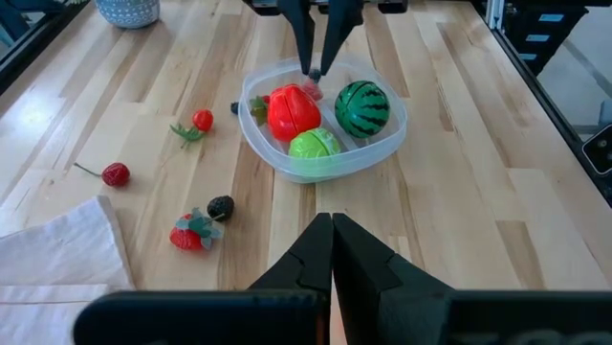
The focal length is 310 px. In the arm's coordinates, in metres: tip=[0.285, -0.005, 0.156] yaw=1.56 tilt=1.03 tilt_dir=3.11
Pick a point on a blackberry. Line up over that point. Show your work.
Blackberry: at (220, 206)
Where the gripper would land: (315, 337)
Error right in the picture: about -0.089 m
Error up in the picture: about 0.109 m
Picture right, in the arm's axes = (cos(yaw), sin(yaw)) = (cos(1.56), sin(1.56)) = (0.011, 1.000)
Picture up, in the arm's axes = (-sin(yaw), cos(yaw)) = (-1.000, 0.011)
Move = error right * picture right + error up * picture up = -0.089 * (0.011, 1.000) + 0.109 * (-1.000, 0.011) = (-0.110, -0.088) m
Goal = tip + move = (0.285, -0.005) + (-0.110, -0.088) = (0.175, -0.093) m
Length of the move = sqrt((-0.110)^2 + (-0.088)^2) = 0.141 m
Lined up before the move (within 0.02 m)? 0.141 >= 0.02, so no
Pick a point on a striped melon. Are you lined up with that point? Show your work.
Striped melon: at (361, 102)
Where the gripper would land: (315, 337)
Error right in the picture: about 0.049 m
Error up in the picture: about 0.208 m
Picture right, in the arm's axes = (cos(yaw), sin(yaw)) = (cos(1.56), sin(1.56)) = (0.011, 1.000)
Picture up, in the arm's axes = (-sin(yaw), cos(yaw)) = (-1.000, 0.011)
Move = error right * picture right + error up * picture up = 0.049 * (0.011, 1.000) + 0.208 * (-1.000, 0.011) = (-0.207, 0.051) m
Goal = tip + move = (0.285, -0.005) + (-0.207, 0.051) = (0.078, 0.046) m
Length of the move = sqrt((-0.207)^2 + 0.051^2) = 0.213 m
Lined up (within 0.02 m)? 0.213 >= 0.02, so no
